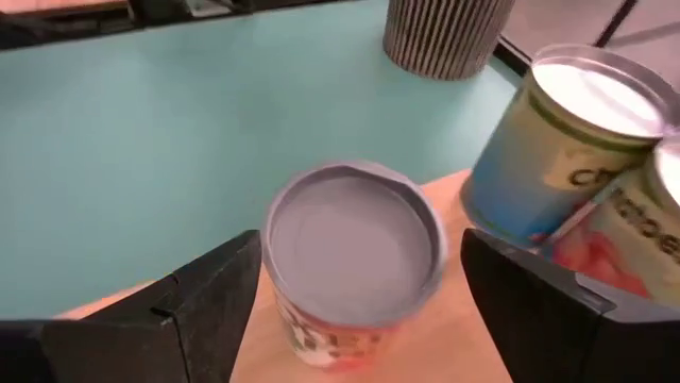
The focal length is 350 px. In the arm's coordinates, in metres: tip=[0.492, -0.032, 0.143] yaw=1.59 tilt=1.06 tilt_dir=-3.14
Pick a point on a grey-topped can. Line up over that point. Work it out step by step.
Grey-topped can: pixel (353, 244)
Going straight down, the gripper lands at: (371, 258)
Offset right in the image ~ -0.006 m
Offset up in the image ~ 0.004 m
Image right, in the arm's axes = (cos(yaw), sin(yaw)) = (cos(1.59), sin(1.59)) = (-0.019, 1.000)
Image up, in the arm's axes = (-sin(yaw), cos(yaw)) = (-1.000, -0.019)
Move = offset right * image right + offset up * image up = -0.006 * (-0.019, 1.000) + 0.004 * (-1.000, -0.019) = (-0.004, -0.006) m
Goal = tip + move = (0.492, -0.032) + (-0.004, -0.006) = (0.488, -0.038) m
Length of the move = sqrt((-0.004)**2 + (-0.006)**2) = 0.007 m
Lined up to begin with (within 0.02 m)? 0.007 < 0.02, so yes
